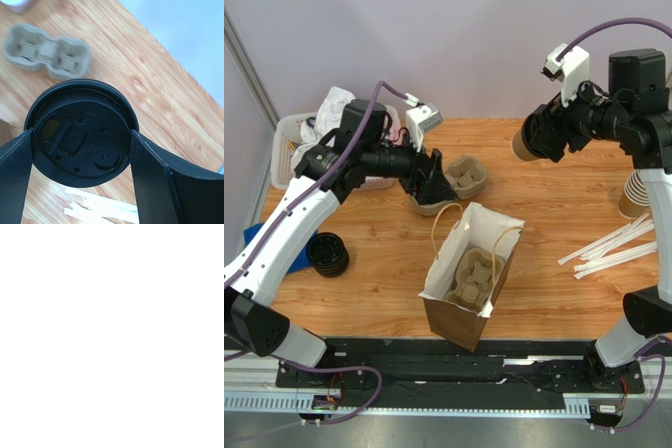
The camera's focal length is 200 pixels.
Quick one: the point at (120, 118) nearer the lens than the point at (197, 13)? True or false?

true

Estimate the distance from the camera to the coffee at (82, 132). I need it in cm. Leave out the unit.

14.0

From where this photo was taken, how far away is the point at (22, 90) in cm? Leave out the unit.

51.7

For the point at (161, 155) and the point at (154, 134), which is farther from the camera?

point at (154, 134)

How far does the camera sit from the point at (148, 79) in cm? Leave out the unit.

63.5

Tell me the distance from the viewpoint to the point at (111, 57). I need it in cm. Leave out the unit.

61.0

